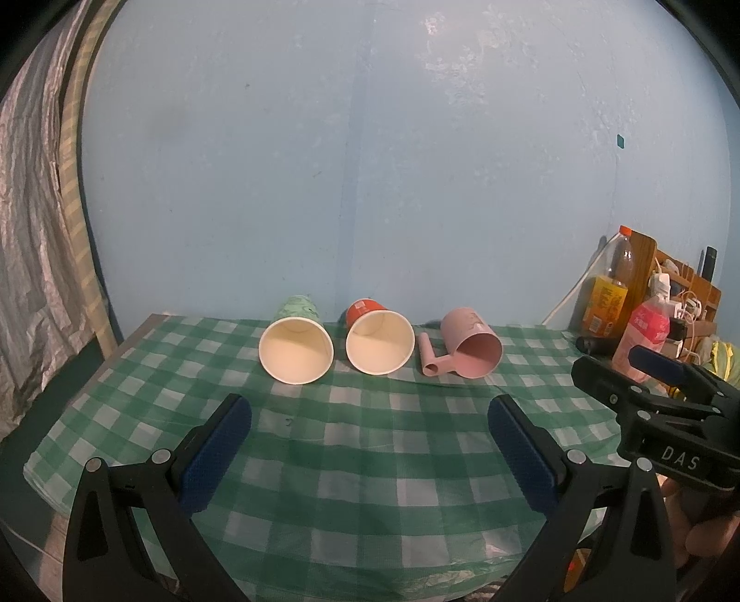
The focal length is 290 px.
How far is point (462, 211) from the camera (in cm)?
42.0
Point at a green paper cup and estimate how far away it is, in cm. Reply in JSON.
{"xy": [296, 350], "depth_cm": 36.5}
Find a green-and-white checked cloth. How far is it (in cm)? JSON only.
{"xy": [360, 485], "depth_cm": 21.6}
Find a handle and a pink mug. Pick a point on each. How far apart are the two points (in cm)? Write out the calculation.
Handle: pixel (433, 366), depth ≈ 37.8 cm
Pink mug: pixel (474, 346), depth ≈ 40.3 cm
Difference in the image plane ≈ 7.4 cm
Depth difference = 40.3 - 37.8 = 2.5 cm
Distance = √(difference in the image plane² + depth difference²) = √(7.4² + 2.5²) = 7.8 cm
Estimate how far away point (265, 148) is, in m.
0.351
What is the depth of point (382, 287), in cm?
46.7
